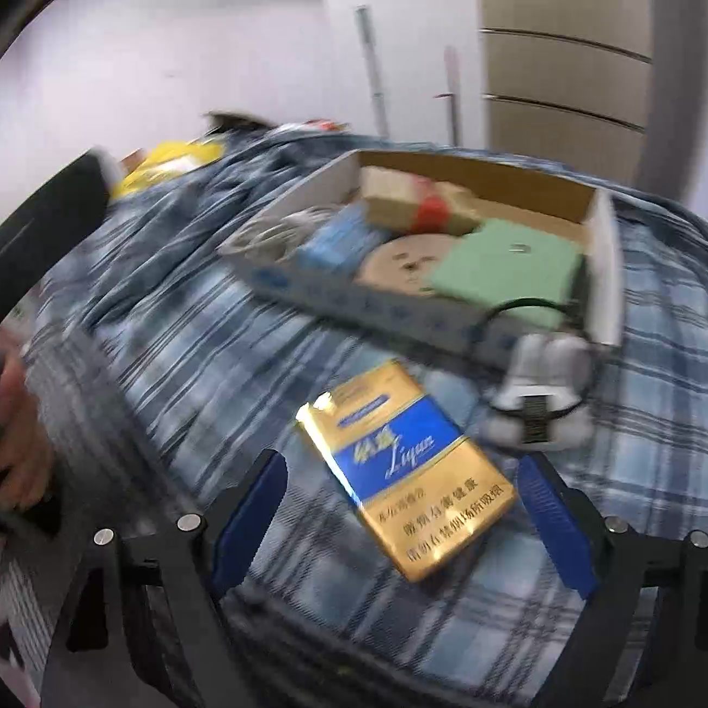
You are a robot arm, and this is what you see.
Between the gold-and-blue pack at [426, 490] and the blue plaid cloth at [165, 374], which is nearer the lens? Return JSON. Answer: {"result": "gold-and-blue pack"}
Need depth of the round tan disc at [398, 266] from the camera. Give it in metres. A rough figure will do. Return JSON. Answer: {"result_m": 0.20}
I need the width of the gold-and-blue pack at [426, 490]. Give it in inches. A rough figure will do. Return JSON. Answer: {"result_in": 2}
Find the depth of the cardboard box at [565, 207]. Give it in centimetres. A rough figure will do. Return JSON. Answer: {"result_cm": 24}
